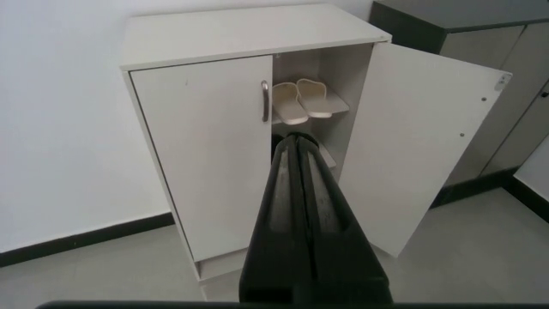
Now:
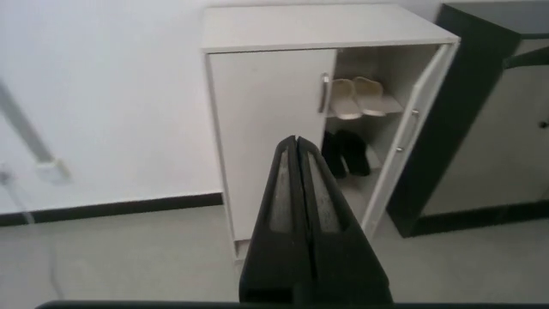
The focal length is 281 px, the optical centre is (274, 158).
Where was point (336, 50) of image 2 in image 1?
[273, 56]
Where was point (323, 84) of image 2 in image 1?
[264, 92]
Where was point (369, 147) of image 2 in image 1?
[322, 146]
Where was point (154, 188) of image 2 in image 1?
[100, 216]
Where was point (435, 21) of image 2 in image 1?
[368, 20]
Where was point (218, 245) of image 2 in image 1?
[179, 267]
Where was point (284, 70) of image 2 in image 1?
[219, 82]
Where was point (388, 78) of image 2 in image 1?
[331, 77]
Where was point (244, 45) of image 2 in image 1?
[170, 58]
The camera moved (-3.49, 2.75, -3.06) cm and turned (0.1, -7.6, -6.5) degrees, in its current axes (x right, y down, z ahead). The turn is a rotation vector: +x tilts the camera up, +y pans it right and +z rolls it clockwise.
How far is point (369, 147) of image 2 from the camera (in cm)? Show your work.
In image 1: (322, 146)
Lens distortion: small
With the camera's turn undone = (322, 146) rotated by (-0.1, 7.6, 6.5) degrees = (362, 154)
Disparity in x = 362 − 369 = -7 px, too small to triangulate
Depth ≈ 99.3 cm
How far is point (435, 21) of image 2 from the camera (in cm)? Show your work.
In image 1: (368, 20)
Lens distortion: small
With the camera's turn undone = (368, 20) rotated by (-0.1, 7.6, 6.5) degrees = (428, 27)
Disparity in x = 428 − 435 = -7 px, too small to triangulate
Depth ≈ 83.8 cm
